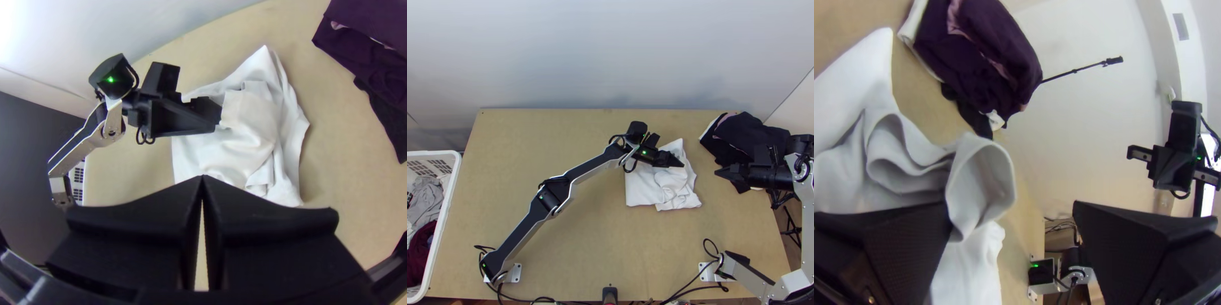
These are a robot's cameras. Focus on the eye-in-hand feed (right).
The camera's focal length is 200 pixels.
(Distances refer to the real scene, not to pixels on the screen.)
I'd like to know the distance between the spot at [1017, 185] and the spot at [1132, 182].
Straight line: 1.98m.
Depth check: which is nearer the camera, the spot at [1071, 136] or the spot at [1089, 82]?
It's the spot at [1089, 82].
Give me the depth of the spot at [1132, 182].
About 1.94m from the camera.
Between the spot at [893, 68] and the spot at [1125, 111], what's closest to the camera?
That's the spot at [893, 68].
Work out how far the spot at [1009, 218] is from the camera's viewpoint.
The spot at [1009, 218] sits about 0.37m away.
